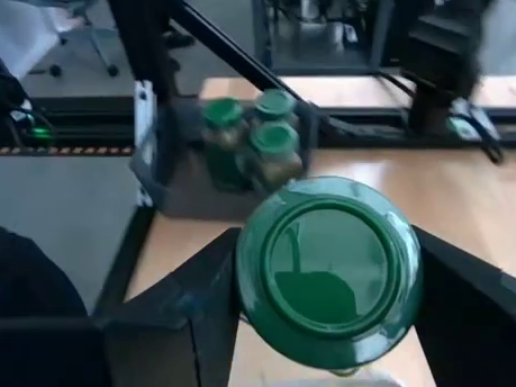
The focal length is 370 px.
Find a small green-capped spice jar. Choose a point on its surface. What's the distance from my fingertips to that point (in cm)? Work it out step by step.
Where the fingertips would meet: pixel (315, 247), depth ≈ 10.9 cm
Small green-capped spice jar: pixel (328, 263), depth ≈ 8.0 cm
Ahead = object depth − fingertip depth = 8.0 − 10.9 = -2.9 cm
Right of the fingertips ≈ 0.0 cm
Down from the fingertips ≈ -0.1 cm
Straight-line distance = √(ahead² + right² + down²) = √((-2.9)² + 0.0² + (-0.1)²) = 2.9 cm
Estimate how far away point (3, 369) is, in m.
0.04
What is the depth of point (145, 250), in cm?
40.6
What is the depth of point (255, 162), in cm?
37.4
